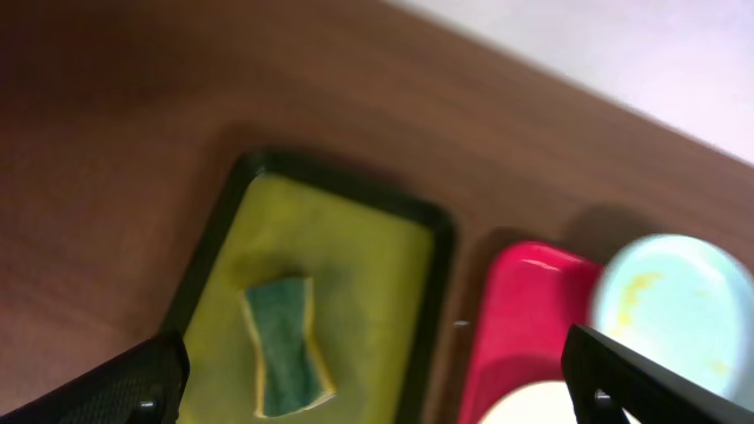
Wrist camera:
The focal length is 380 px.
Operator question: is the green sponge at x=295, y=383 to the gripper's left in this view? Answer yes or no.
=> Yes
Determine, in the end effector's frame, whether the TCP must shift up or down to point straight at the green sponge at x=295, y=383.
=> down
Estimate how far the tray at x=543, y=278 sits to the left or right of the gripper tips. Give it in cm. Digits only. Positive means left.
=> -15.9
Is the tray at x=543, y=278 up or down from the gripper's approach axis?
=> down
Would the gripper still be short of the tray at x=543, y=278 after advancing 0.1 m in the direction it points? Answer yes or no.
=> Yes
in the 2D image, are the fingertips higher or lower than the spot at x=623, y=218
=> Lower
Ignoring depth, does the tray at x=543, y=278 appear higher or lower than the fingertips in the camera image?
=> Higher
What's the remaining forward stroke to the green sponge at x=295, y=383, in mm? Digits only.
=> 116
